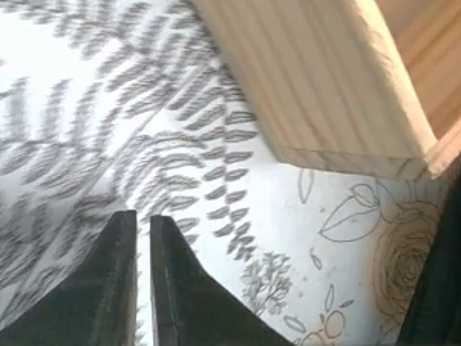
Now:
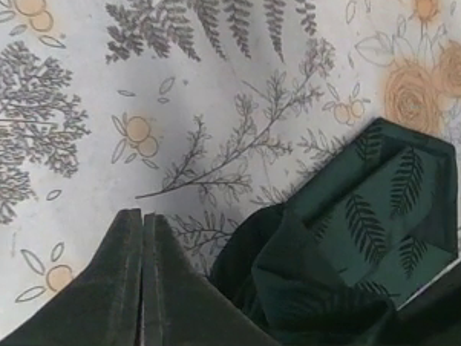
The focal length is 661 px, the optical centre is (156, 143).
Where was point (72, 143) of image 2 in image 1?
out of view
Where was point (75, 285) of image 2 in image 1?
on the gripper
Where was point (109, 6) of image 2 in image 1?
out of view
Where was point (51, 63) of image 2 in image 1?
out of view
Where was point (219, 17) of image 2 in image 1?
hidden
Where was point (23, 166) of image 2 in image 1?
out of view
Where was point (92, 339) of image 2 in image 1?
on the gripper
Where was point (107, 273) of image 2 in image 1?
on the gripper
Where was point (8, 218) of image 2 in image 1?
out of view
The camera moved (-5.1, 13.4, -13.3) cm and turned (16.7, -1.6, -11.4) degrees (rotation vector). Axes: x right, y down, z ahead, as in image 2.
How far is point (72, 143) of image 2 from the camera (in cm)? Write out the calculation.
Same point in image 1: out of view, so can't triangulate
Depth by eye ≈ 23.2 cm
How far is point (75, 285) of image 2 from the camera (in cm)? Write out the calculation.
Same point in image 1: it moves with the camera, so can't triangulate
Depth by eye ≈ 10.1 cm
